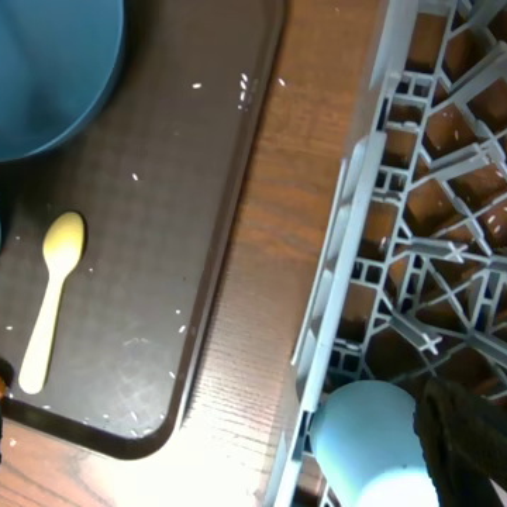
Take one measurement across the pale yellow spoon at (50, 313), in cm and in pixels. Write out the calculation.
True span ≈ 16.1 cm
Edges: (36, 393), (69, 212)
Span in pixels = sqrt((69 - 36)^2 + (393 - 212)^2) = 184 px
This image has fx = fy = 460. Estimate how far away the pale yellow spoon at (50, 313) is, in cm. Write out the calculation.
Depth = focal length * true span / span in pixels = 460 * 16.1 / 184 = 40.3 cm
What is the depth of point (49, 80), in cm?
37.9
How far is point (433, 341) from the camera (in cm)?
25.2
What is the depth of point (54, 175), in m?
0.386
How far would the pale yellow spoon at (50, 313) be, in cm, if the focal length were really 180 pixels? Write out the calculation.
Depth = focal length * true span / span in pixels = 180 * 16.1 / 184 = 15.8 cm
